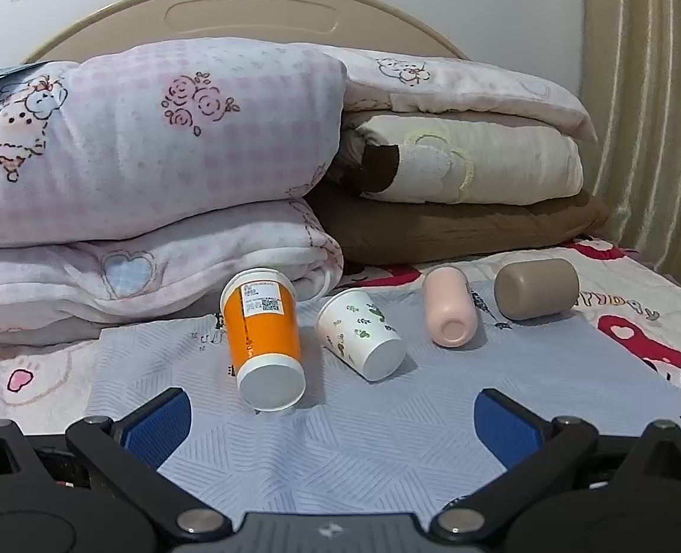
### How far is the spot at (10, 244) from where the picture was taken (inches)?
16.6 in

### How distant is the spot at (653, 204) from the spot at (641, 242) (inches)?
5.2 in

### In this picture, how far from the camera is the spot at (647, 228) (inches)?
43.8 in

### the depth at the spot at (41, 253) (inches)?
17.5 in

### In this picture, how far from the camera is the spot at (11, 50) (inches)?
30.0 in

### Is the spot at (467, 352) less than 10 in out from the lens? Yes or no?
no

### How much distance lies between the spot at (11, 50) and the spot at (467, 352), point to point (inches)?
47.0 in

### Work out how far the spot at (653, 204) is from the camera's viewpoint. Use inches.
42.3 in

